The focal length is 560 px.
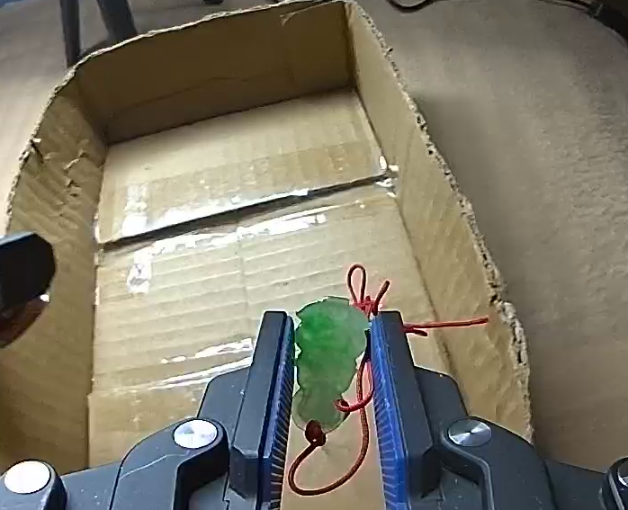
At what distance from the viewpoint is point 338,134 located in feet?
0.944

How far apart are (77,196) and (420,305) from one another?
181mm

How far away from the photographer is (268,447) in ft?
0.260

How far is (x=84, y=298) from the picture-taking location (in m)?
0.250

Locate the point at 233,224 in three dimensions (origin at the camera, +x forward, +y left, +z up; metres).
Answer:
(0.268, 0.039, 0.015)

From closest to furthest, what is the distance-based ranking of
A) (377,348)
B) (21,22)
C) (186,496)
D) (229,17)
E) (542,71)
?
(186,496) < (377,348) < (229,17) < (542,71) < (21,22)

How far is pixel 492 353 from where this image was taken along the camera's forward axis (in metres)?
0.169

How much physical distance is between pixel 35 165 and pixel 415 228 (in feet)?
0.597

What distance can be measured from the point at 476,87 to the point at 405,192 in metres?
0.105

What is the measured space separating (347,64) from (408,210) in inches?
4.16

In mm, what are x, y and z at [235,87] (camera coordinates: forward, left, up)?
(304, 46, 95)

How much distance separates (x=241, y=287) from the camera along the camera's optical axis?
0.817 feet

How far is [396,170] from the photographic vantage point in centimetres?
25.1

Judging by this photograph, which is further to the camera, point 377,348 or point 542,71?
point 542,71

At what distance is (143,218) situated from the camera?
27.7 cm

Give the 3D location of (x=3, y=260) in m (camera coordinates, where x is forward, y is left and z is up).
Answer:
(0.130, 0.082, -0.004)

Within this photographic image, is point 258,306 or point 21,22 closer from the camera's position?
point 258,306

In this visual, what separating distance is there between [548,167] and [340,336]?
0.624ft

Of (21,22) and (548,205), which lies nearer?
(548,205)

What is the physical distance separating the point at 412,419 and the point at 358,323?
0.042 metres

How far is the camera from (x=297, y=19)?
0.275 meters

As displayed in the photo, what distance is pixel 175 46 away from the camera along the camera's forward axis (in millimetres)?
279

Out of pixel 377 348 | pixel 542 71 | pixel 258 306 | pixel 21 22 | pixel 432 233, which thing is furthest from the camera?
pixel 21 22
